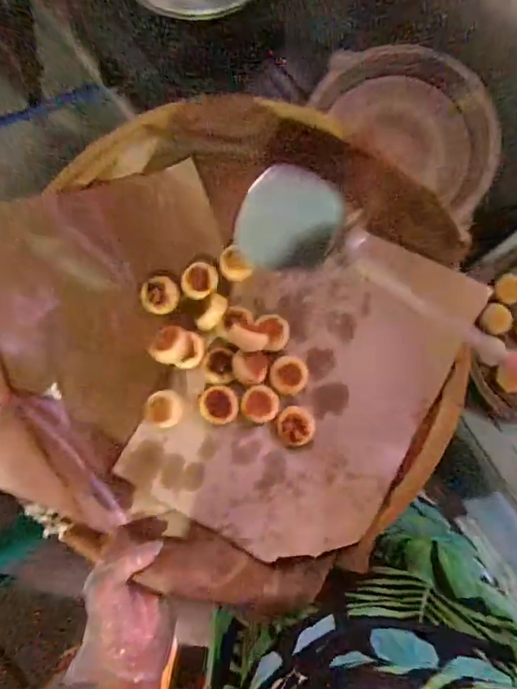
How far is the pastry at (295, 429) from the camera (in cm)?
49.7
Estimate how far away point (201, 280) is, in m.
0.503
